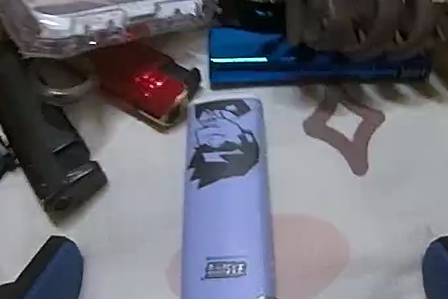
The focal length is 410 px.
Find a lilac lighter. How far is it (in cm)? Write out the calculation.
Location: (229, 234)
Opposite edges: (181, 235), (271, 234)
Apparent span = √((271 - 181)² + (235 - 234)²) = 90 px
True span ≈ 2.3 cm
Depth = focal length × true span / apparent span = 410 × 2.3 / 90 = 10.5 cm
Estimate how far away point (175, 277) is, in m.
0.10
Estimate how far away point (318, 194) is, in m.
0.12
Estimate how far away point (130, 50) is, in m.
0.13
